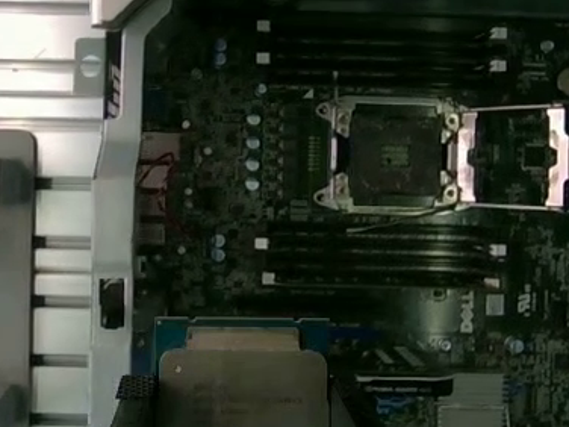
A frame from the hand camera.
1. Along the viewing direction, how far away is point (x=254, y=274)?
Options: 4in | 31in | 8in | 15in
15in
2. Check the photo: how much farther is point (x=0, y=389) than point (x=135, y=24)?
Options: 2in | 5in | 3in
5in
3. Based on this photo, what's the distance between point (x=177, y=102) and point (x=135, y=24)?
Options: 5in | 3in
5in
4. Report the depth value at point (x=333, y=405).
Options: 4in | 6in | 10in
6in
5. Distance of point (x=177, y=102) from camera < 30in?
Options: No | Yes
Yes
